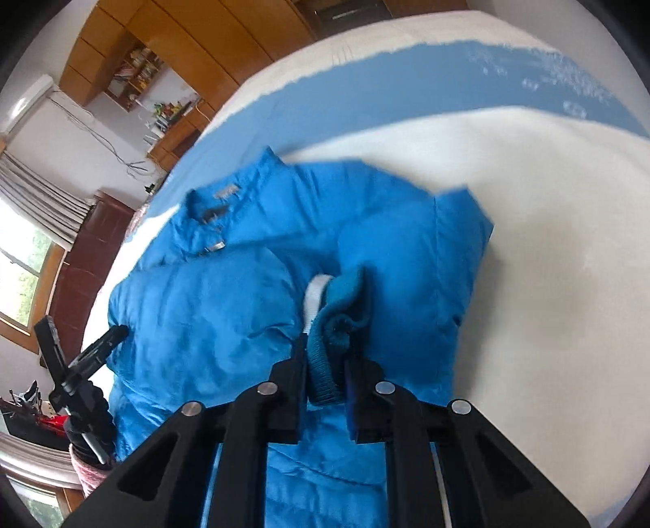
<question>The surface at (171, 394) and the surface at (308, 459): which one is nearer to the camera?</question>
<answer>The closer one is the surface at (308, 459).</answer>
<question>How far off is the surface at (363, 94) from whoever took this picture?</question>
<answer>I'd estimate 249 mm.</answer>
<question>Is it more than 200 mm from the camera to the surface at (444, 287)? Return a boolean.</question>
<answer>false</answer>
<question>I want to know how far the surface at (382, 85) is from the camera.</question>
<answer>243 mm, roughly.</answer>
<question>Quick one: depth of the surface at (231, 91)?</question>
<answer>Roughly 1451 mm.</answer>
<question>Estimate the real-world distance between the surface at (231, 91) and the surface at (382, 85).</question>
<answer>Somewhere around 1902 mm.</answer>
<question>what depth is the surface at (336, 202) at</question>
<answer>That's 164 mm.</answer>
